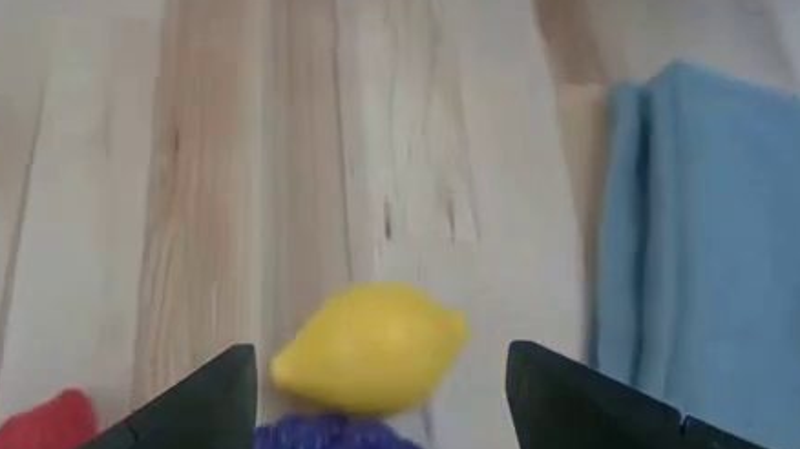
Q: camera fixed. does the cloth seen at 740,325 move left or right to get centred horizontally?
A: left
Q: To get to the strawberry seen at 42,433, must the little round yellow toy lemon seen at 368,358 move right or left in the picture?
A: left
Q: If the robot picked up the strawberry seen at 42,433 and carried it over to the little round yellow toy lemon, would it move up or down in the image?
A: up
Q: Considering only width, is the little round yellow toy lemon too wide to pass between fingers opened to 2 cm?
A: yes
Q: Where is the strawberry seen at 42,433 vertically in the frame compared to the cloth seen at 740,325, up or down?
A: down
